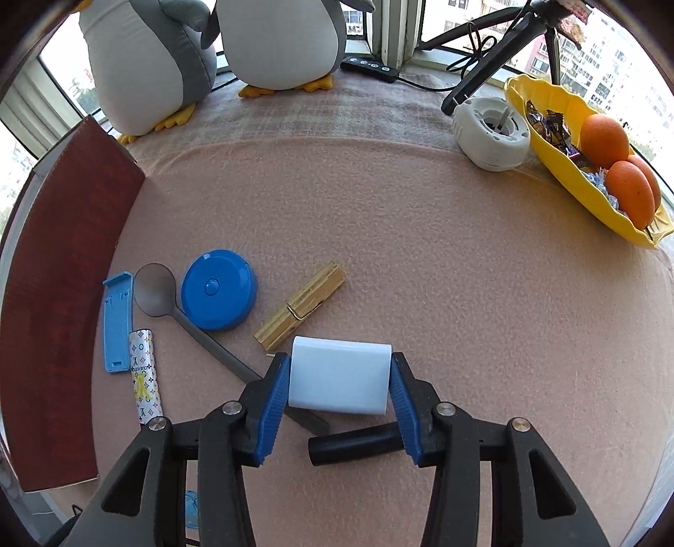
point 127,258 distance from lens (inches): 6.6
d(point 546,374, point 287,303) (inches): 6.9
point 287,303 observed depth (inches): 5.4
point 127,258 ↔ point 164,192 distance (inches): 2.7
